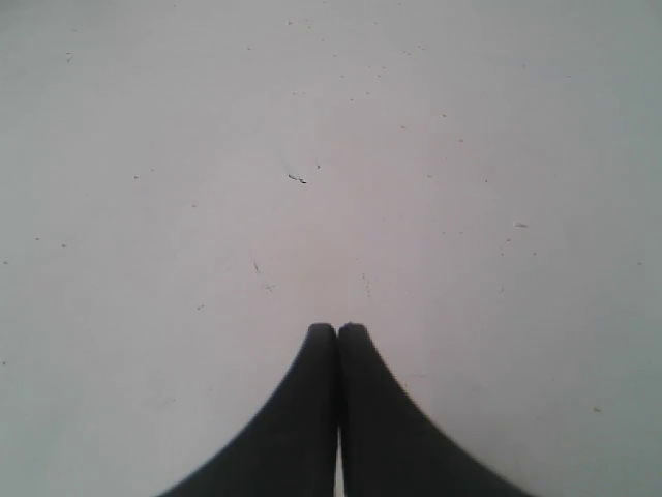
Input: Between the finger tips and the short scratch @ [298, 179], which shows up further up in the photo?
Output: the short scratch @ [298, 179]
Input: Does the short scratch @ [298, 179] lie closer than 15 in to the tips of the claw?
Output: yes
